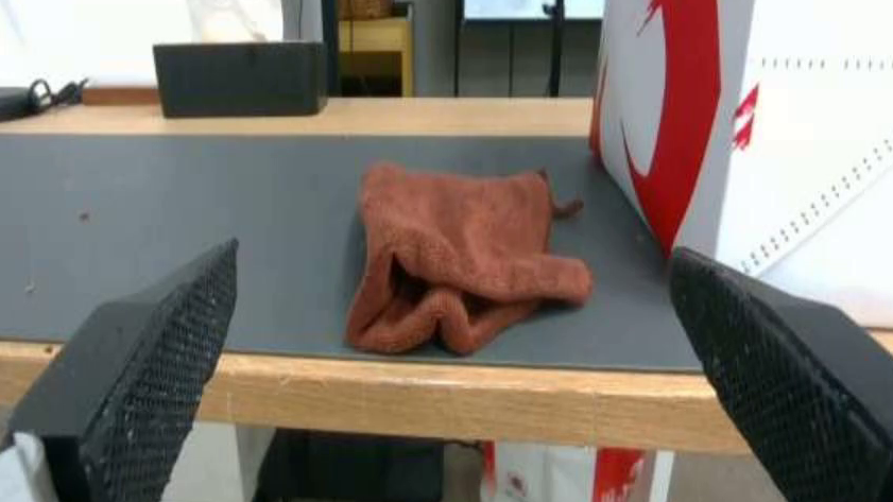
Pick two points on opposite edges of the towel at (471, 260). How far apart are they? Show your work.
True size ≈ 9.2 cm
Edge pixels: (467, 353), (476, 176)
Apparent size = √((476 − 467)² + (353 − 176)²) = 177 px
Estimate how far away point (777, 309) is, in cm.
8.9
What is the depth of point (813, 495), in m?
0.08
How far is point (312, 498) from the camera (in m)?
1.19
